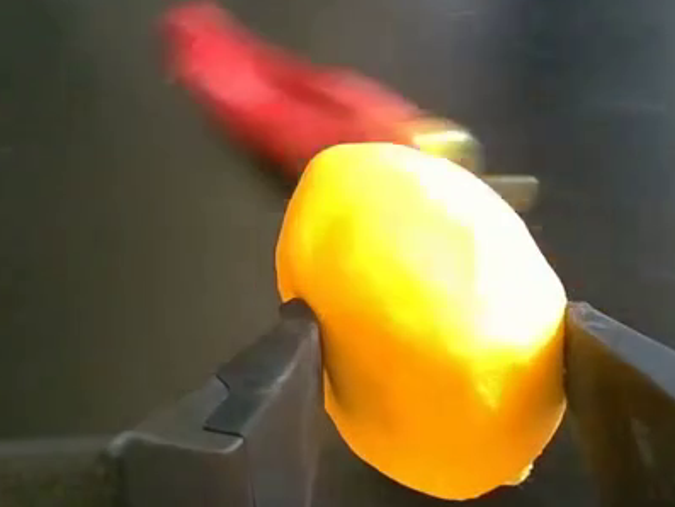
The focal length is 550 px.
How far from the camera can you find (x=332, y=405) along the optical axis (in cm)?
10.3

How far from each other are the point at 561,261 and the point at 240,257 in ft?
0.368

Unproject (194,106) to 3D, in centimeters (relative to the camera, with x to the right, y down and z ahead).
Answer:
(-5.6, -5.9, 22.8)

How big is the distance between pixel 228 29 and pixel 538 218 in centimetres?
15.2

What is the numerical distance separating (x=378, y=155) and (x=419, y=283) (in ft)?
0.100

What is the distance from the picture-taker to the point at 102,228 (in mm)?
215

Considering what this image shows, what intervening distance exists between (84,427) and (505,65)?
199mm

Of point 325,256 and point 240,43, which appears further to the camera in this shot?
point 240,43

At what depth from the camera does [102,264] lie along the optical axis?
0.210 m

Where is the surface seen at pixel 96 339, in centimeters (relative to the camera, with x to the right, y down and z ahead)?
(-8.1, 2.9, 20.0)

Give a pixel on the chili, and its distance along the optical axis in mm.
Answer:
[294,97], 196 mm

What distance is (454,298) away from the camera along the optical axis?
91mm

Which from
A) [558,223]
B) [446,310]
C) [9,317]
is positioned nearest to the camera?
[446,310]

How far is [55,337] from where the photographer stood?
20.3cm

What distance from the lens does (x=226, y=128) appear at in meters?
0.220

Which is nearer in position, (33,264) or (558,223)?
(558,223)

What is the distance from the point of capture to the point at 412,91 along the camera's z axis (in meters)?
0.215

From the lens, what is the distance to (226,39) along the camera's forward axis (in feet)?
0.749
